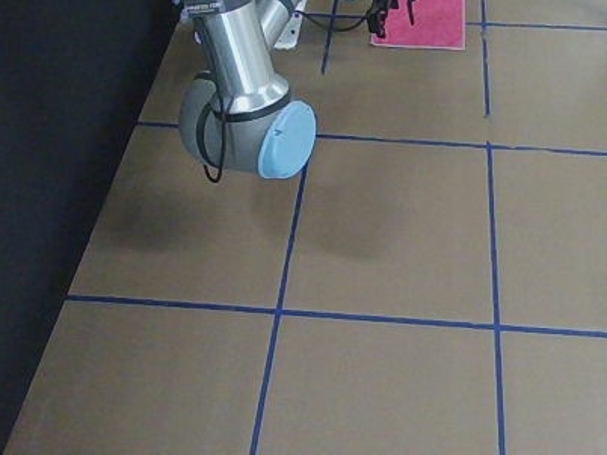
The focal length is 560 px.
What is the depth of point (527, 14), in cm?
148.8
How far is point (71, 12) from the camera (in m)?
1.126
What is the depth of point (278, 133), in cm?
77.8
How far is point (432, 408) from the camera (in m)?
0.927
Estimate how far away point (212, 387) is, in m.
0.946
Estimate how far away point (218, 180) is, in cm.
118.2
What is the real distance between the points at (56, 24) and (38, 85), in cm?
12.4
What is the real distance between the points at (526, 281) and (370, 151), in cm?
42.3
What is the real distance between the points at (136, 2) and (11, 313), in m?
0.783
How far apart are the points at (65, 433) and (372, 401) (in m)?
0.501
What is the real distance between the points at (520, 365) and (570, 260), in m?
0.231
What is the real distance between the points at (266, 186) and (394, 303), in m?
0.368
